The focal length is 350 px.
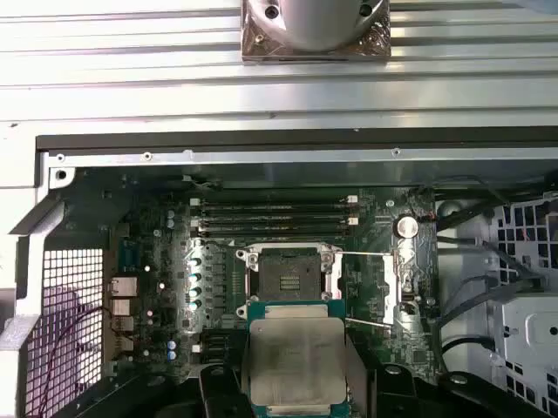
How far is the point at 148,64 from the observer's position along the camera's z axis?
1.238 feet

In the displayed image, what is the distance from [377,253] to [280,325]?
20.3cm

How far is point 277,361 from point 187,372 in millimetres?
211

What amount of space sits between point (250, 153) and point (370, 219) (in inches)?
7.18

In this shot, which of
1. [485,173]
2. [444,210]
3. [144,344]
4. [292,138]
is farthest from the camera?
[444,210]

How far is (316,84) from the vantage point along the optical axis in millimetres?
373

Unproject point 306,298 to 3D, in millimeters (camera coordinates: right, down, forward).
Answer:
(28, 81, 328)

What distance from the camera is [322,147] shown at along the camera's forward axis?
0.191 m

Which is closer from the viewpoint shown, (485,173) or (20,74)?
(485,173)

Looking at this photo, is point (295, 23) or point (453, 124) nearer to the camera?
point (295, 23)

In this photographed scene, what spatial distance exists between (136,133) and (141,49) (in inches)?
9.48

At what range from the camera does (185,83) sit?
0.376m

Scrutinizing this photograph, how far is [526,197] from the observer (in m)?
0.304

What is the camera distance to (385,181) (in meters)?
0.322

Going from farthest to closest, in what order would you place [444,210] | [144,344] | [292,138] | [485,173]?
[444,210], [144,344], [485,173], [292,138]

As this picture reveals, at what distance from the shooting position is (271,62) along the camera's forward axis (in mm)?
375

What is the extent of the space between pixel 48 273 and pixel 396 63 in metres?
0.376

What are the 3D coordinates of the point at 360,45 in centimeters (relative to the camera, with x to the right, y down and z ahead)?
(8.8, -17.5, 36.0)

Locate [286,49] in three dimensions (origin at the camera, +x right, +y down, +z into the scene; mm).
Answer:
(10, -174, 365)

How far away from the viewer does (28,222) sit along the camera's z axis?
201 mm

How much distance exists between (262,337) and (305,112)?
0.275 meters

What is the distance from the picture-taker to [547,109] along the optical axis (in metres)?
0.359

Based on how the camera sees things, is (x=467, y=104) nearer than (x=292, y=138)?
No
